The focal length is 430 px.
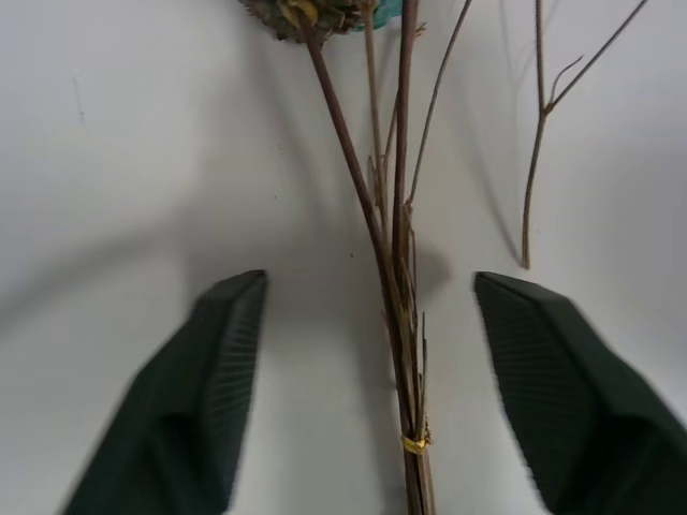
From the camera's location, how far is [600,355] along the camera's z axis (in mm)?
66

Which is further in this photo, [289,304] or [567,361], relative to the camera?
[289,304]

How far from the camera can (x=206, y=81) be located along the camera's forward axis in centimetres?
10.9

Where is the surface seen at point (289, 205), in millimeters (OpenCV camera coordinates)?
(-14, -14, 112)

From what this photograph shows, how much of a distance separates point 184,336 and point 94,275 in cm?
5.2

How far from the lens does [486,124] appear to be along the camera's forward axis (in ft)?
0.382

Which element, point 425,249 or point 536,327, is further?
point 425,249

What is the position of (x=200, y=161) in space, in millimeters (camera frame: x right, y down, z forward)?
(-37, -26, 110)

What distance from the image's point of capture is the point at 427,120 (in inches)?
4.45

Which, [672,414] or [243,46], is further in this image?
[243,46]

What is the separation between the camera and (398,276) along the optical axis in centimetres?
11.3

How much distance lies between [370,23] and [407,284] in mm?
67

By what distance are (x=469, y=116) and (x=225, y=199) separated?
70 millimetres

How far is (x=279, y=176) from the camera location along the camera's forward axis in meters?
0.111

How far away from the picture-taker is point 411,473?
0.111 meters

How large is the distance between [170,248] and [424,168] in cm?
7.1

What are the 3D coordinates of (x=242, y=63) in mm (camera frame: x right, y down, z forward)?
(-26, -51, 109)

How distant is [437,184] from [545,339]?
56mm

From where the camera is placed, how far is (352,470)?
114 mm

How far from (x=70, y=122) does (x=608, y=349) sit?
0.426 ft

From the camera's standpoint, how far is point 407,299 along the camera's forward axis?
0.113m
